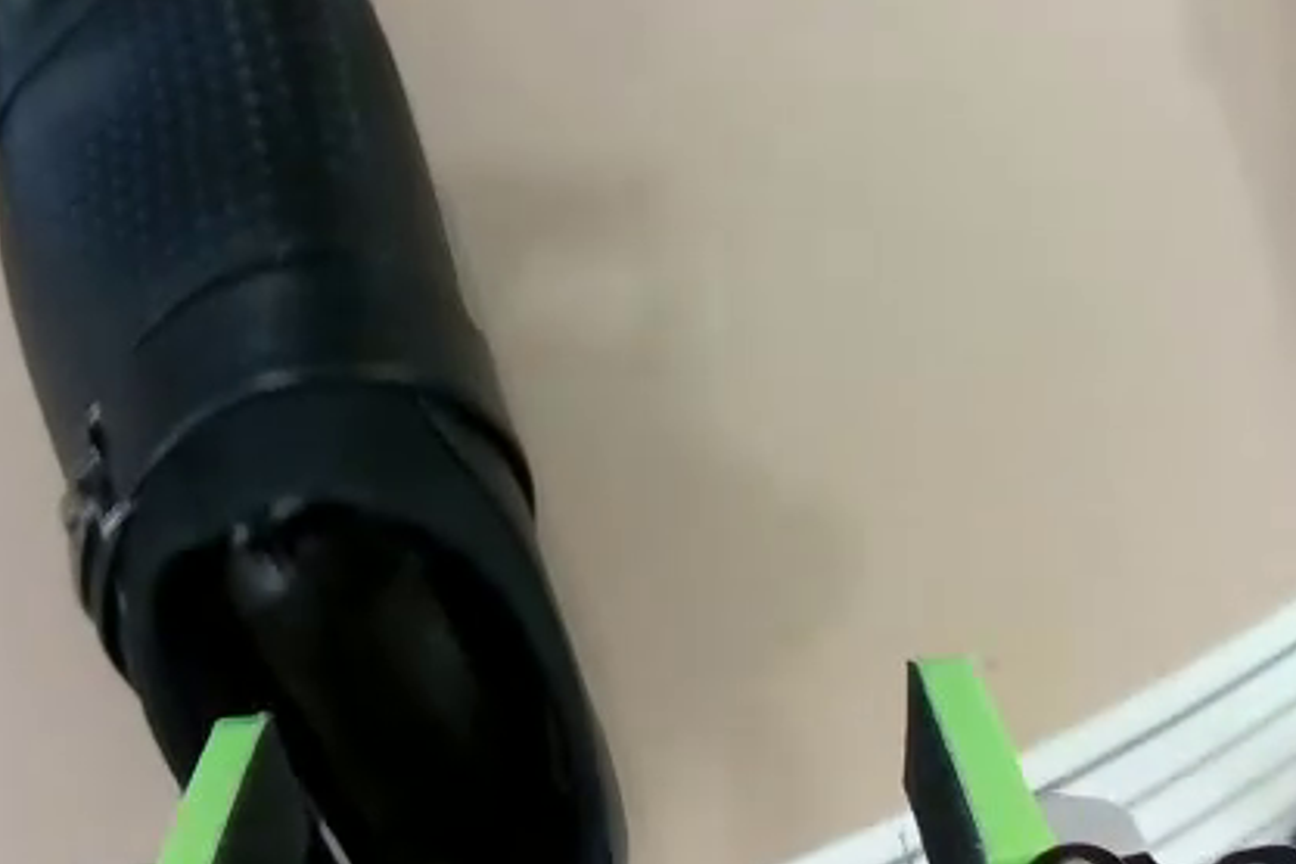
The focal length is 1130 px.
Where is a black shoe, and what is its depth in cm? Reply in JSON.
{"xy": [259, 365], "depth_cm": 15.9}
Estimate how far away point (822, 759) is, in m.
0.271
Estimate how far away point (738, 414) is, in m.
0.259
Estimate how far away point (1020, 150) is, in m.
0.263
